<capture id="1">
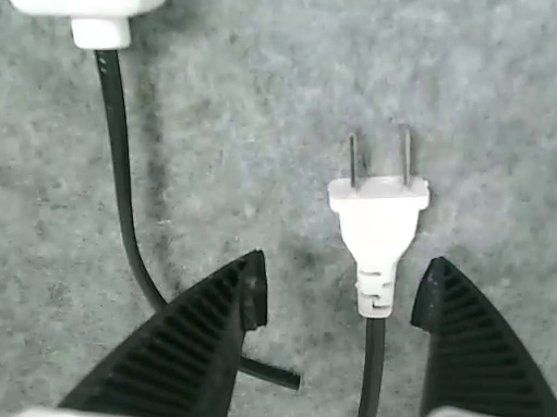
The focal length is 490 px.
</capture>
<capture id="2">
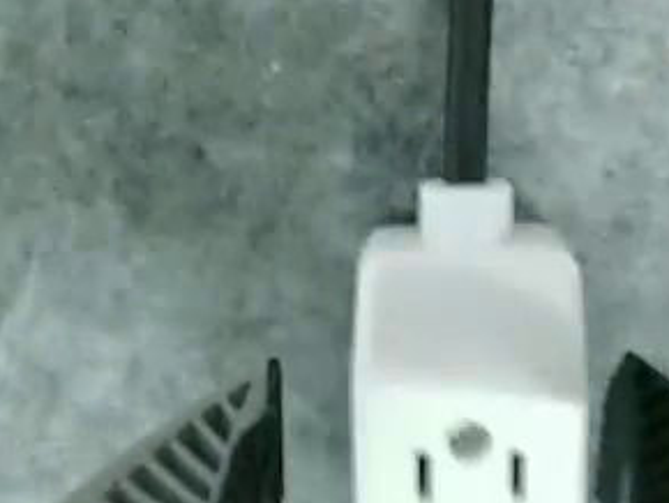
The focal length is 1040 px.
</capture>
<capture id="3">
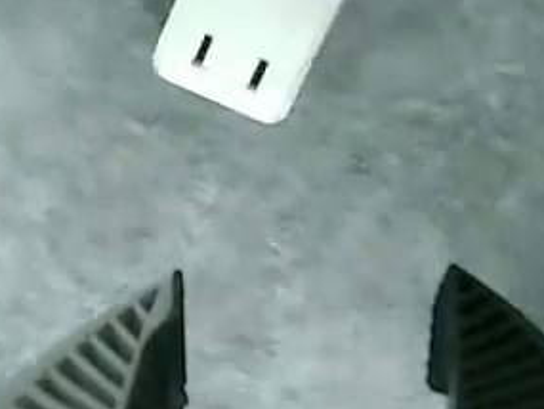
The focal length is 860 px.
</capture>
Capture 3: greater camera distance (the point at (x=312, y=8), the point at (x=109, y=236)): The point at (x=109, y=236).
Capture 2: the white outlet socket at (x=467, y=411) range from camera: 12.4 cm.
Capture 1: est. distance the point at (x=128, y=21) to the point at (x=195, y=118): 2.7 cm.
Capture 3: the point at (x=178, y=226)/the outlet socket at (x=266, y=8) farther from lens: The point at (x=178, y=226).
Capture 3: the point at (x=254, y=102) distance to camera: 17.7 cm.
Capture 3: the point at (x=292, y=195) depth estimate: 20.2 cm.
